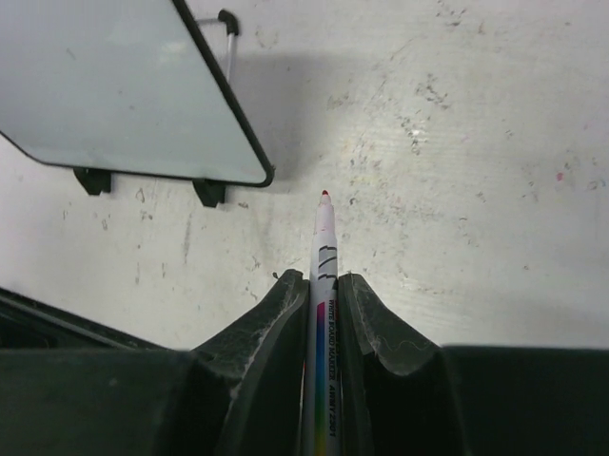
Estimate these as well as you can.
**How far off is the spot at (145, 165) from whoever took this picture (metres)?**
0.374 metres.

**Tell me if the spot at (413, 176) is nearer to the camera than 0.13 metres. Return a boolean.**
False

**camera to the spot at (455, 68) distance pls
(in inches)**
11.6 inches.

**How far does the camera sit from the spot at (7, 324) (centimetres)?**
51.3 centimetres.

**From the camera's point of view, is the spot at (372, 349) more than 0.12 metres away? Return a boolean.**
False

